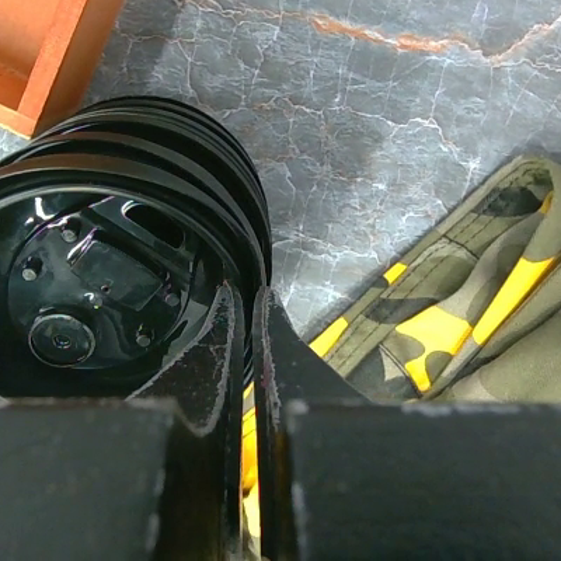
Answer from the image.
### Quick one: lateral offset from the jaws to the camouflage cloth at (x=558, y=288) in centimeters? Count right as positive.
12.0

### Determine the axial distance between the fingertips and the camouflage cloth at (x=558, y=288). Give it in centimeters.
3.8

